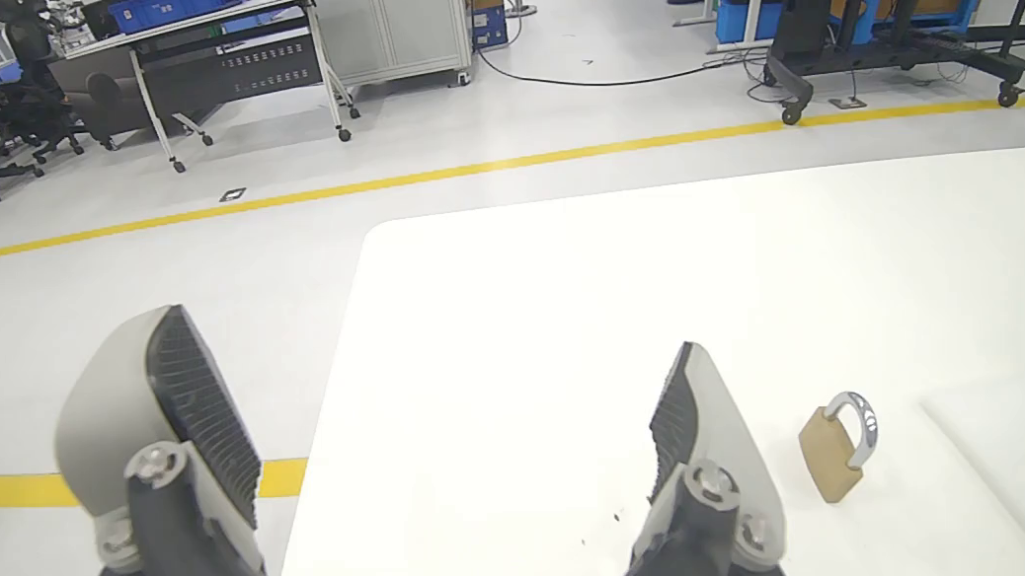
Query: To push the padlock off the farther of the photo's left and right edges, which side of it do I poke, left or right?
Result: right
Query: Sweeping your eyes across from the left edge, would the padlock be seen after or before the midpoint?
Result: after
